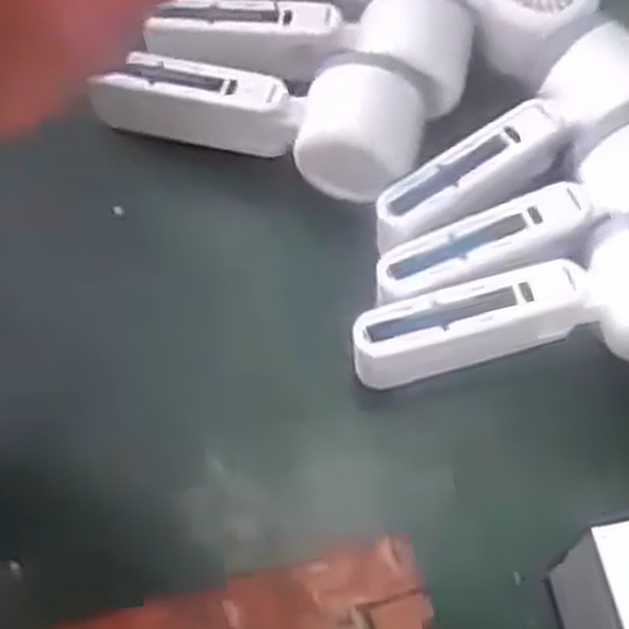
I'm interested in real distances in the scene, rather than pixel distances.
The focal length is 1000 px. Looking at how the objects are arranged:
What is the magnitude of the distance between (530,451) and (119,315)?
0.705ft

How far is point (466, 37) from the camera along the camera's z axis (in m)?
0.504

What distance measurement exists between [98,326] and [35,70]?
33.6 centimetres

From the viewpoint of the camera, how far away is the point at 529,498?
0.510 meters

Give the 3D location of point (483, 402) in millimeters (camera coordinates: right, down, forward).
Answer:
(85, 44, 509)

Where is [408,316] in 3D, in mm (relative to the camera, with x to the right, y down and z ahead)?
(40, 0, 426)

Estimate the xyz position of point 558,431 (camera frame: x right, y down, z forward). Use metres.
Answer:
(0.121, 0.057, 0.503)

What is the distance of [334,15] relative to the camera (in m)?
0.486

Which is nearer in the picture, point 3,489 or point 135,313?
point 3,489

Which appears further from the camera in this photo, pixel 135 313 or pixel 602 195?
pixel 135 313

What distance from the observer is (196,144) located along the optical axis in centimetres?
49.5

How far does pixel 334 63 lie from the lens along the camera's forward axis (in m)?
0.468

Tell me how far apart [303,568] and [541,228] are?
179mm

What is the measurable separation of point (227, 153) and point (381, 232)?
0.313ft

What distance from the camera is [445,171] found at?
17.87 inches

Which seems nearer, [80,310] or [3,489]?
[3,489]

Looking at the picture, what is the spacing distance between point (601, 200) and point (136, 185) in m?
0.220

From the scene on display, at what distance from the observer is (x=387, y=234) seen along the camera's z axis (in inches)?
17.68

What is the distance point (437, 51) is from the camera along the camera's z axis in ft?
1.666

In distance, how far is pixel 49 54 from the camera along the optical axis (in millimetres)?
164

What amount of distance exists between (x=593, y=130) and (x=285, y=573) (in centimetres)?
24.1
